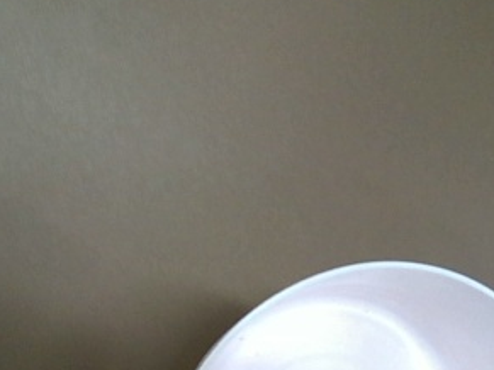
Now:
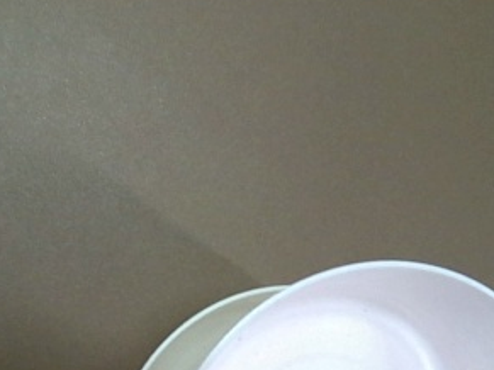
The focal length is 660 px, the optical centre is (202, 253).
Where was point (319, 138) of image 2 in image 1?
[372, 192]
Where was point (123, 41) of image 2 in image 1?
[213, 142]
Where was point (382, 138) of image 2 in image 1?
[420, 184]
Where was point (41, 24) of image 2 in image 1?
[149, 139]
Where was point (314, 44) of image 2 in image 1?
[360, 118]
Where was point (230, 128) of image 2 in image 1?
[302, 196]
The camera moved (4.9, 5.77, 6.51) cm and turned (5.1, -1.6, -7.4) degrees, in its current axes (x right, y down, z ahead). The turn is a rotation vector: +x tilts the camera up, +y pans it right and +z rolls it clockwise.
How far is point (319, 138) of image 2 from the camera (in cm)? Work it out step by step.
In image 1: (372, 192)
Lens distortion: small
Corrected for the turn = (372, 192) rotated by (-5.1, 1.6, 7.4) degrees = (394, 274)
Shift in y = 274 - 138 = 136 px
Pixels from centre = 274 - 253 = 21 px
Depth = (focal length × move down - pixels from centre × move ahead) / shift = (660 × 5.77 - 21 × 6.51) / 136 = (3808.2 - 136.71) / 136 = 3671.49 / 136 = 27.0 cm
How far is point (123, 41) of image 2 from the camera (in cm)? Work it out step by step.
In image 1: (213, 142)
Lens distortion: small
Corrected for the turn = (213, 142) rotated by (-5.1, 1.6, 7.4) degrees = (242, 205)
Shift in y = 205 - 41 = 164 px
Pixels from centre = 205 - 253 = -48 px
Depth = (focal length × move down - pixels from centre × move ahead) / shift = (660 × 5.77 - (-48) × 6.51) / 164 = (3808.2 - (-312.48)) / 164 = 4120.68 / 164 = 25.1 cm
